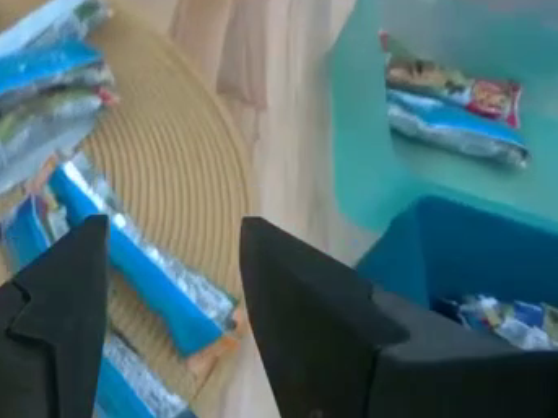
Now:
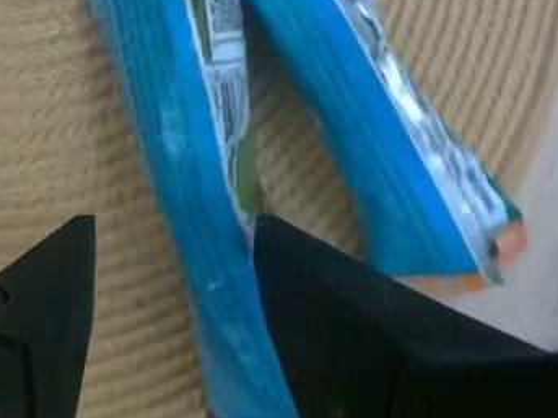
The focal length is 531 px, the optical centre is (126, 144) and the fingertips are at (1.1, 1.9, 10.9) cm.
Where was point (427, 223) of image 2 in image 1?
[189, 317]
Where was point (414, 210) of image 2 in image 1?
[180, 311]
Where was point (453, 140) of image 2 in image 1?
[189, 272]
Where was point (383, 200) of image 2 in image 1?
[165, 310]
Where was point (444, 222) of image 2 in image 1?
[197, 313]
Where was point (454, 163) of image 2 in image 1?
[191, 281]
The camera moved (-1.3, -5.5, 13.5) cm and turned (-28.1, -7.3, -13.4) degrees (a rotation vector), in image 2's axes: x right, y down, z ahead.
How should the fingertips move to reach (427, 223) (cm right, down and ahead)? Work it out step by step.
In image 1: (189, 317)
Lens distortion: small
With the camera's turn undone = (189, 317) rotated by (28.1, 7.3, 13.4) degrees = (245, 70)
Shift in x = 245 - 427 = -182 px
Pixels from centre = 245 - 126 = 119 px
Depth = (focal length * move right - pixels from centre * move ahead) / shift = (531 * (-1.3) - 119 * 13.5) / (-182) = (-690.3 - 1606.5) / (-182) = -2296.8 / (-182) = 12.6 cm
Right of the camera = (x - centre x) * depth / focal length = (427 - 126) * 12.6 / 531 = 7.1 cm
Down from the camera = (y - centre y) * depth / focal length = (223 - 144) * 12.6 / 531 = 1.9 cm
From the fingertips = (right, down, depth) - fingertips = (7.1, 1.9, 12.6) - (1.1, 1.9, 10.9) = (6.0, 0.0, 1.7) cm
If I closed now, would that point be between the fingertips? no
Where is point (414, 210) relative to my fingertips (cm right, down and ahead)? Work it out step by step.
In image 1: (180, 311)
Lens distortion: small
With the camera's turn undone = (180, 311) rotated by (28.1, 7.3, 13.4) degrees = (238, 63)
Shift in x = 238 - 414 = -176 px
Pixels from centre = 238 - 126 = 112 px
Depth = (focal length * move right - pixels from centre * move ahead) / shift = (531 * (-1.3) - 112 * 13.5) / (-176) = (-690.3 - 1512) / (-176) = -2202.3 / (-176) = 12.5 cm
Right of the camera = (x - centre x) * depth / focal length = (414 - 126) * 12.5 / 531 = 6.8 cm
Down from the camera = (y - centre y) * depth / focal length = (210 - 144) * 12.5 / 531 = 1.6 cm
From the fingertips = (right, down, depth) - fingertips = (6.8, 1.6, 12.5) - (1.1, 1.9, 10.9) = (5.7, -0.3, 1.6) cm
If I closed now, would that point be between the fingertips? no
